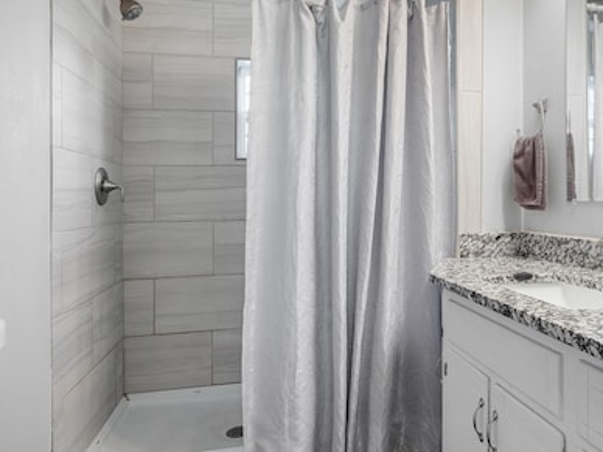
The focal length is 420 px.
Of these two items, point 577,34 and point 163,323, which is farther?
point 163,323

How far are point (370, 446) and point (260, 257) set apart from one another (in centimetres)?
85

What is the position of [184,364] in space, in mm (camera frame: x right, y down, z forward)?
(-621, 750, 2511)

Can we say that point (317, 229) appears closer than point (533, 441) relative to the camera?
No

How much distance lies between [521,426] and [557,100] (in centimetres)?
120

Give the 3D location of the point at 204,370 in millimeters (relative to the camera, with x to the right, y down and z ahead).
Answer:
(-516, 794, 2526)

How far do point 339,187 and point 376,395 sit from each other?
83 centimetres

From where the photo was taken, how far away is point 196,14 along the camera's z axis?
2.39 metres

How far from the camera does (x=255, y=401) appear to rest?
5.65ft

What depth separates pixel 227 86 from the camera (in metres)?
2.43

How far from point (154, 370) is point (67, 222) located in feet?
3.61

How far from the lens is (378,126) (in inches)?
64.2

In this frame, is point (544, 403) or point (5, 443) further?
point (5, 443)

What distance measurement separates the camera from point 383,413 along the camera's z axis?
66.1 inches

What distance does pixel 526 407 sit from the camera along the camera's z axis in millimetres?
955

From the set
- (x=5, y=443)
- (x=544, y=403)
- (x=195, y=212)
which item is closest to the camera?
(x=544, y=403)

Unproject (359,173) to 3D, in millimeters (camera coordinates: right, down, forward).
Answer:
(245, -218, 1705)

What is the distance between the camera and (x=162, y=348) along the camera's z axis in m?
2.50

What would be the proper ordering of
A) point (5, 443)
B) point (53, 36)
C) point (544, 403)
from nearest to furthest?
point (544, 403), point (5, 443), point (53, 36)

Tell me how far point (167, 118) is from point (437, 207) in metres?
1.57

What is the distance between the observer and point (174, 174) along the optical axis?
2.45 metres

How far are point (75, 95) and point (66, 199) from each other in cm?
42

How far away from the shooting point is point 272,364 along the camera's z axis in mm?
1731
